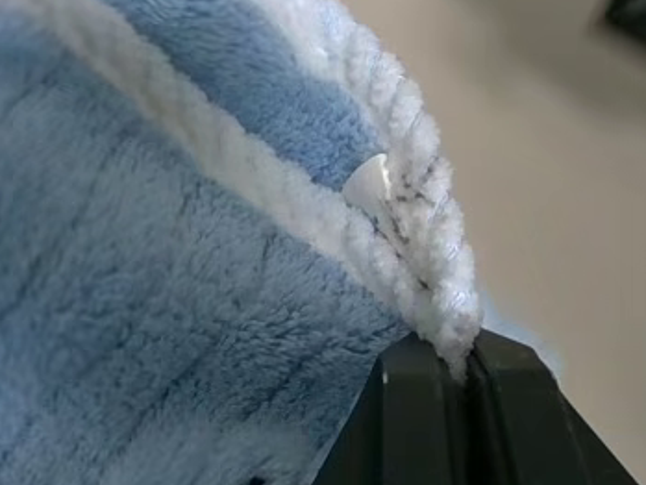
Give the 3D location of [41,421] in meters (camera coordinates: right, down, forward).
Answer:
(-0.033, 0.021, 0.086)

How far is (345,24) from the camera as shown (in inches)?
4.17

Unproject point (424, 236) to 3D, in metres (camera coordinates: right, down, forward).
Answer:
(0.013, -0.001, 0.091)

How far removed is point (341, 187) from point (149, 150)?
0.087ft

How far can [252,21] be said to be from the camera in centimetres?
10.6

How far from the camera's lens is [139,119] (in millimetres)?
102

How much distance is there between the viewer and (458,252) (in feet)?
0.29

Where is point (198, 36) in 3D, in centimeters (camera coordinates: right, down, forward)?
(-1.7, -2.9, 10.4)

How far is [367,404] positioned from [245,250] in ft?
0.11

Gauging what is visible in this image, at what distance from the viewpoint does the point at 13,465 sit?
0.272 ft

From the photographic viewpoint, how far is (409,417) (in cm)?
7.1

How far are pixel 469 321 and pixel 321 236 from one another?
24mm

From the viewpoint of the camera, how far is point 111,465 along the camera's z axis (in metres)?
0.09

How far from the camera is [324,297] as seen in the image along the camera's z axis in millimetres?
97

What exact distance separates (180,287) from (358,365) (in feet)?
0.08

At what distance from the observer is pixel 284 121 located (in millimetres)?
104

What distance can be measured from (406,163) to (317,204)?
14 mm
